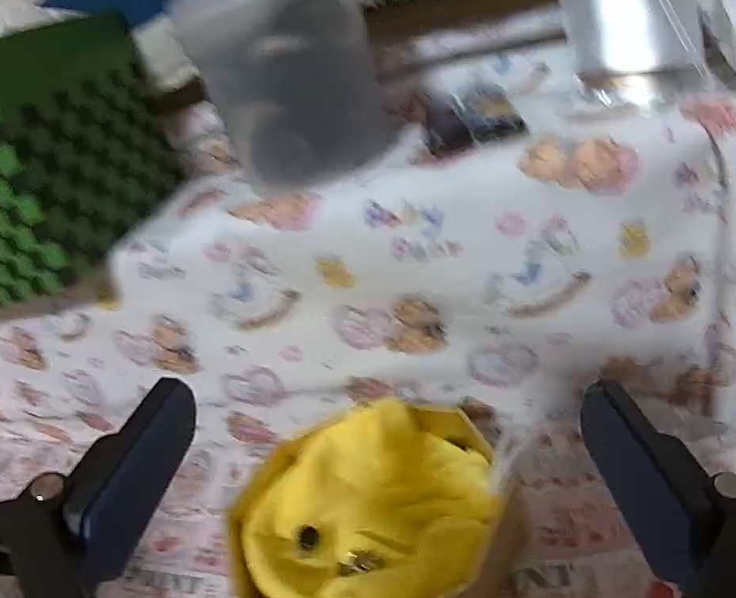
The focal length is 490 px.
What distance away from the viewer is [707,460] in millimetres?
183

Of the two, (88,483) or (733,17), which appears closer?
(88,483)

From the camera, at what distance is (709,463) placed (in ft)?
0.60

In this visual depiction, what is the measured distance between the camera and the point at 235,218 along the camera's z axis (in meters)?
0.21

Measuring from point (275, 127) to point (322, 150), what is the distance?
0.02 meters

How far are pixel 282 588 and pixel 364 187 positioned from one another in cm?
16.8

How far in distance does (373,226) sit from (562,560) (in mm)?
162

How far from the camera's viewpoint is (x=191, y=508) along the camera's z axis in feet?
0.84

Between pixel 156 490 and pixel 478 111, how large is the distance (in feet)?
0.66

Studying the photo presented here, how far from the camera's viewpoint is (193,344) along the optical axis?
0.25 meters

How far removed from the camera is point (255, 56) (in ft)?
0.61

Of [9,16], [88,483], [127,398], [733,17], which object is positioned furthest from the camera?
[127,398]

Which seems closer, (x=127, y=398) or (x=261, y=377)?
(x=261, y=377)

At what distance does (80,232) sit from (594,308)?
252 mm

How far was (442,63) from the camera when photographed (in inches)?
10.31

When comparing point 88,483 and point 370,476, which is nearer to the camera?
point 88,483

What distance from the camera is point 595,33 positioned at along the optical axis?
0.638 feet

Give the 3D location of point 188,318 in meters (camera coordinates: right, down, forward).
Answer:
(-0.093, 0.012, 0.241)

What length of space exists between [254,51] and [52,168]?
0.12 meters

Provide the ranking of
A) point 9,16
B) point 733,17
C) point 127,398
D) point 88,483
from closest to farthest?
point 88,483, point 733,17, point 9,16, point 127,398

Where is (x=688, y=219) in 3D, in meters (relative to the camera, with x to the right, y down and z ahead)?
(0.141, -0.032, 0.179)

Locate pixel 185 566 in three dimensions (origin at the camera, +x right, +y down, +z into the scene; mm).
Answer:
(-98, 146, 222)

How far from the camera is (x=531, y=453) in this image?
0.23m
